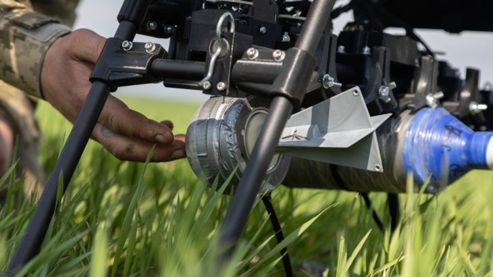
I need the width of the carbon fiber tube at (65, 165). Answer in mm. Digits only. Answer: 19
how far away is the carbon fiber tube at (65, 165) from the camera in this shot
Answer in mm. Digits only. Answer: 988
